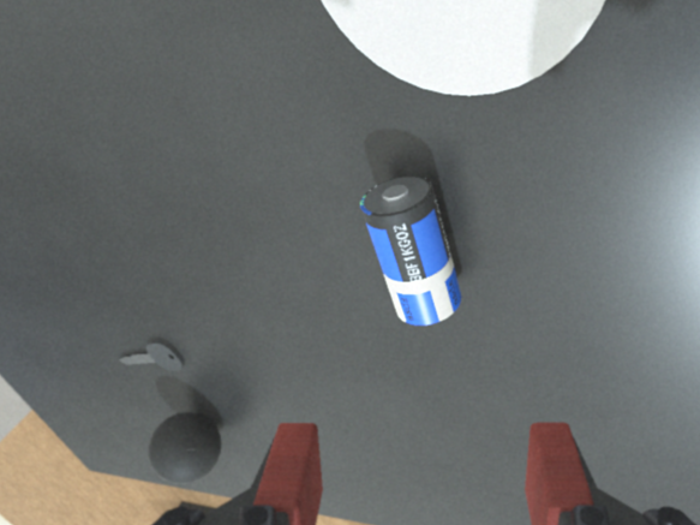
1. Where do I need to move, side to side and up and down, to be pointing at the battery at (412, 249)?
0.4 cm left, 1.9 cm up.
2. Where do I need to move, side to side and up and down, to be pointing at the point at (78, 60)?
13.7 cm left, 7.3 cm up.
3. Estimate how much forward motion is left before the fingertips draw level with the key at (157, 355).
20.1 cm.
